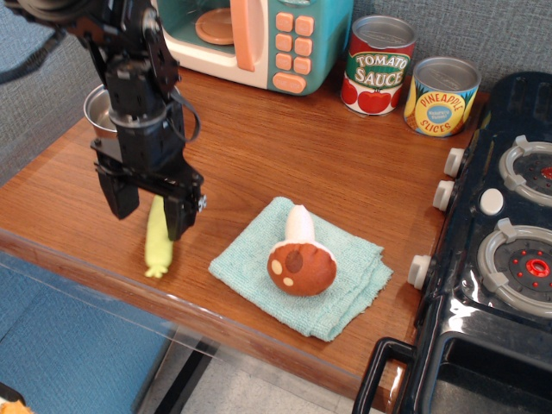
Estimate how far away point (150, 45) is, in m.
0.322
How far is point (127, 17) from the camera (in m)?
0.296
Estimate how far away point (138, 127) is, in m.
0.357
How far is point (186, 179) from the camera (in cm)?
38.3
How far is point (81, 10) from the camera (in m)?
0.263
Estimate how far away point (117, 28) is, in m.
0.288
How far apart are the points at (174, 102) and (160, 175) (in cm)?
5.5
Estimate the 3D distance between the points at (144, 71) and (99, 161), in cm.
11.4
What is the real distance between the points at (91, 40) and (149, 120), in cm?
6.1
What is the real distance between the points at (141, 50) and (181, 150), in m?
0.082
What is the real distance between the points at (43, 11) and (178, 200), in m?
0.171
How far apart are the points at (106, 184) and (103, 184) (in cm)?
0.3
